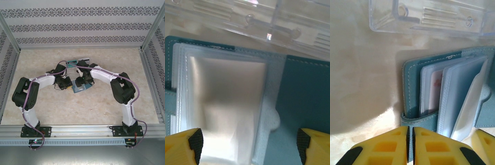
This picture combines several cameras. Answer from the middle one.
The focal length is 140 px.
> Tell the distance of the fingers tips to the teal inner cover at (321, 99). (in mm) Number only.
57
